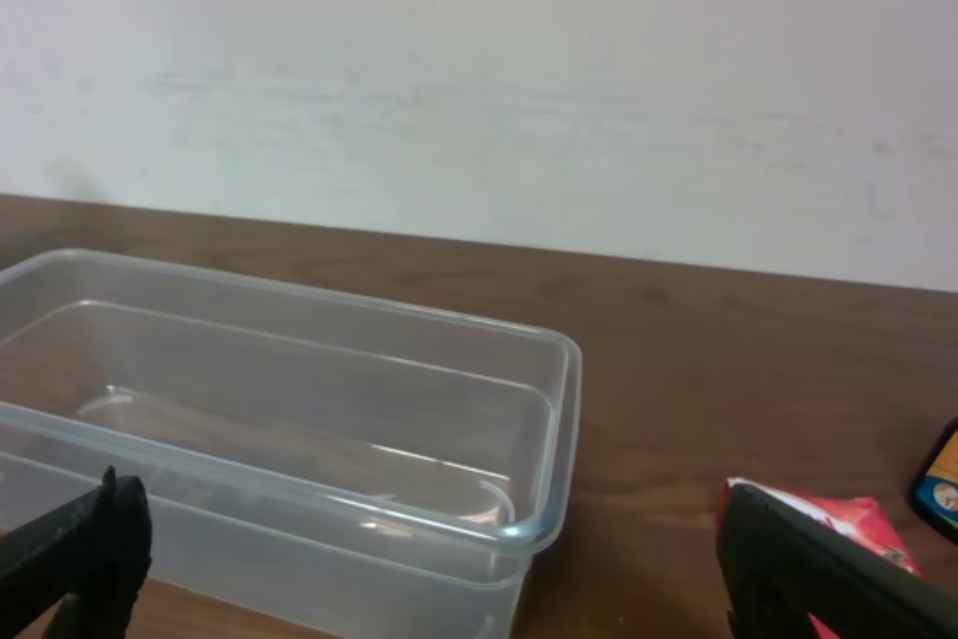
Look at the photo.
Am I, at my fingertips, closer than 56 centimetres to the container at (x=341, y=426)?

Yes

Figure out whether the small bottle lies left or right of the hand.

Right

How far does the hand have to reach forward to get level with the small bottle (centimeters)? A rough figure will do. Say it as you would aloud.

Sixteen centimetres

